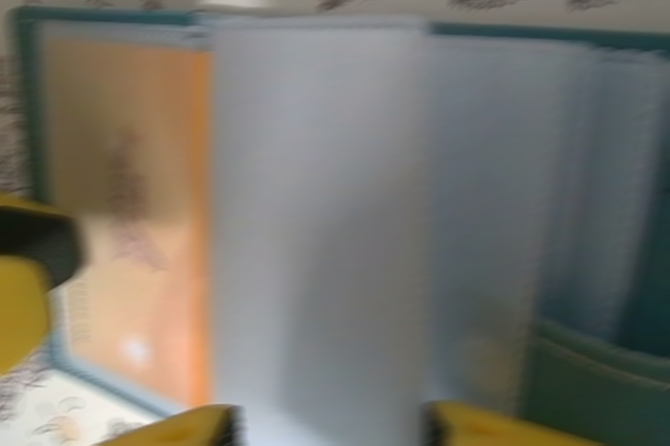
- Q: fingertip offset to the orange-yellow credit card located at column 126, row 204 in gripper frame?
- 47 mm left, 19 mm up, 50 mm forward
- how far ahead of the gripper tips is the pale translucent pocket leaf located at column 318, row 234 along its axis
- Approximately 16 mm
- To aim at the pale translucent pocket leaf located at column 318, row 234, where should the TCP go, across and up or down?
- 2 mm left, 29 mm up
